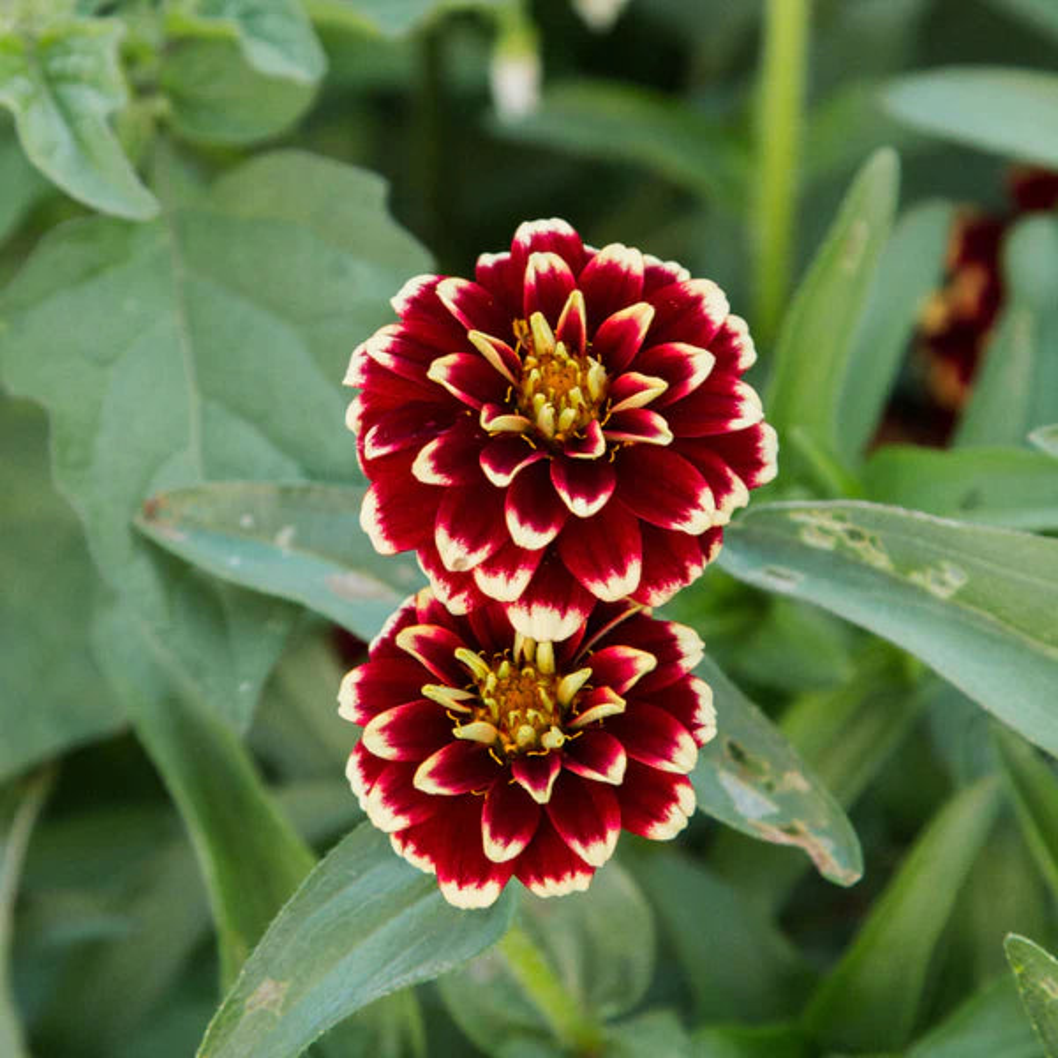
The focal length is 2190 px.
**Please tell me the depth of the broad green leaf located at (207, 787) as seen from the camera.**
The distance from the camera to the broad green leaf located at (207, 787) is 27.8 centimetres.

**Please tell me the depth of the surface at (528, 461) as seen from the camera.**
The distance from the camera to the surface at (528, 461) is 21.7 centimetres.

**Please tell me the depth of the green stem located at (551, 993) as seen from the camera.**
The distance from the camera to the green stem located at (551, 993) is 26.2 centimetres.

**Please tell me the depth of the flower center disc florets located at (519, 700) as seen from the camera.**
The distance from the camera to the flower center disc florets located at (519, 700) is 23.1 centimetres.

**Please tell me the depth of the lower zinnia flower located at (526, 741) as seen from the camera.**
The distance from the camera to the lower zinnia flower located at (526, 741) is 22.7 centimetres.

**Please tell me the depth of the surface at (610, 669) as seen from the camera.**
The distance from the camera to the surface at (610, 669) is 22.3 centimetres.

